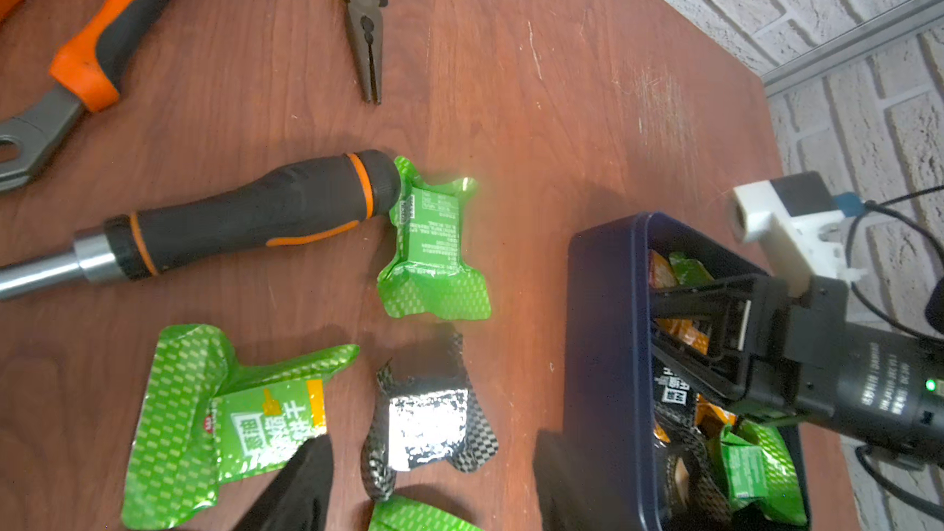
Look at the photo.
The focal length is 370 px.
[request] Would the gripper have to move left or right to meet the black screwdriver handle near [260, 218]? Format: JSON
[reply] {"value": "left"}
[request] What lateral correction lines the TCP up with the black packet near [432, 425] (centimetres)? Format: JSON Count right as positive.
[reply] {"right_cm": -0.2}
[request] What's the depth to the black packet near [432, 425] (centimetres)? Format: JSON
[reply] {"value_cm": 17.8}
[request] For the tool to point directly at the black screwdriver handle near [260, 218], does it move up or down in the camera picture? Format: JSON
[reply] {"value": "up"}
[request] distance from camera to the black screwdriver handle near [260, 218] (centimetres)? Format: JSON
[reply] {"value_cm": 15.4}
